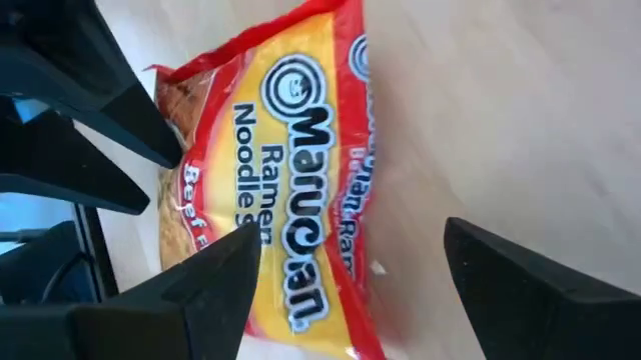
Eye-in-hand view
Are you pointing at the orange Maruchan packet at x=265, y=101 closely enough that the miss is under 0.022m? Reply YES or NO.
Answer:
NO
Camera distance of the orange Maruchan packet (m)? Tell me briefly.
Answer:
Approximately 0.117m.
